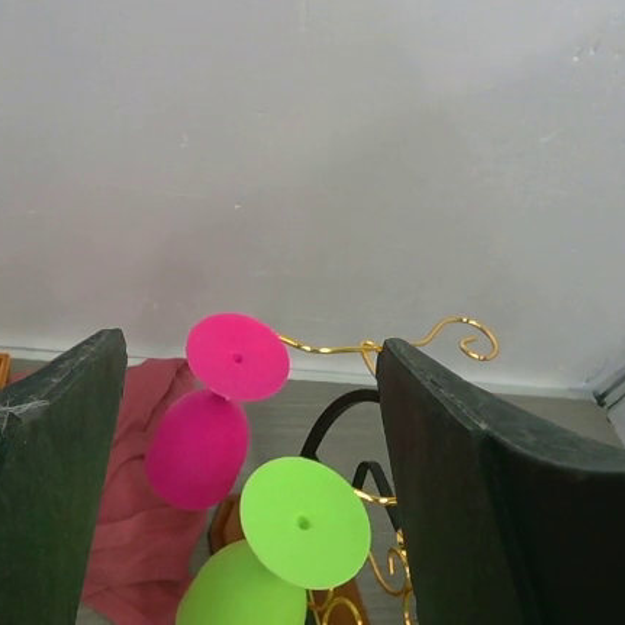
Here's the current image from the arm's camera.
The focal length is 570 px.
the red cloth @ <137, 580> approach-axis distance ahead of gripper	28 mm
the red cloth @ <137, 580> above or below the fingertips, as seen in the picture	Below
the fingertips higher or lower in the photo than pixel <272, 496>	Higher
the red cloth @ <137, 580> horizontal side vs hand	Left
